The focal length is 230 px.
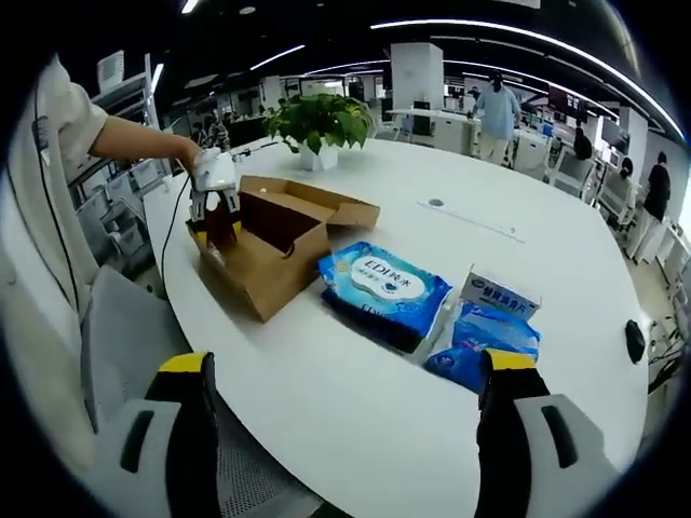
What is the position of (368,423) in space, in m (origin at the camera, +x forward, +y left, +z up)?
(0.197, -0.024, -0.184)

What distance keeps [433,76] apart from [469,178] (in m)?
5.284

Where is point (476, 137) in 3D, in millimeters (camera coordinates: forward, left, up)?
(2714, -1972, 1783)

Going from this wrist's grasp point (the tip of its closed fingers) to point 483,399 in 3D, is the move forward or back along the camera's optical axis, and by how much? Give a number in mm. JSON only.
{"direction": "back", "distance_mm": 56}

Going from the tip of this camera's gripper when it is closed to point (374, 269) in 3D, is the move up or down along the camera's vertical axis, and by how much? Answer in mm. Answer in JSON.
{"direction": "up", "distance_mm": 35}

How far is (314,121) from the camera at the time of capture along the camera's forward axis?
63.2 cm

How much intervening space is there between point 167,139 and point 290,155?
77.2 centimetres

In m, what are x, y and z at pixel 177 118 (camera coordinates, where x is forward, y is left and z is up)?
(3.921, 4.452, 3.606)

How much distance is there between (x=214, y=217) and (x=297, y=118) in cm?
40.4

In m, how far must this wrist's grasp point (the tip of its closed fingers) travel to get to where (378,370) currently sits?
0.149

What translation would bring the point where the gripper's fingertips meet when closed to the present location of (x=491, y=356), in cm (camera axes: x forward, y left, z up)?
(-4.3, -5.8, 0.7)

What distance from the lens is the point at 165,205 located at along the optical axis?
0.784m

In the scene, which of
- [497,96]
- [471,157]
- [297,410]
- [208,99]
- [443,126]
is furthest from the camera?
[208,99]

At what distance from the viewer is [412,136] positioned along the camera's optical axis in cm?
417.3

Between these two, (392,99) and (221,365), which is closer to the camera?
(221,365)

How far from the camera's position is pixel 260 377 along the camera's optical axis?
0.246 m

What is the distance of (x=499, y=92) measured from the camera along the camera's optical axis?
155.0 cm

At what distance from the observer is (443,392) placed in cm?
21.4

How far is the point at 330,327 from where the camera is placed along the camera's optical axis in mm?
302

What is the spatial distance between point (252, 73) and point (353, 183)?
663.4cm

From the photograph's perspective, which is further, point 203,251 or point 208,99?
point 208,99

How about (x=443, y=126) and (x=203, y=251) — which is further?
(x=443, y=126)

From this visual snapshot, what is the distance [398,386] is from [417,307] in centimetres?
9.9

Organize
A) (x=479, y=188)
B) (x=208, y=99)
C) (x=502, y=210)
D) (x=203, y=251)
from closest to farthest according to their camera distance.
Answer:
(x=203, y=251), (x=502, y=210), (x=479, y=188), (x=208, y=99)

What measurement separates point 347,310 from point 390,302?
64mm

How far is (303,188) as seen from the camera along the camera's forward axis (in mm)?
565

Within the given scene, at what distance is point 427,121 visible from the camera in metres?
4.080
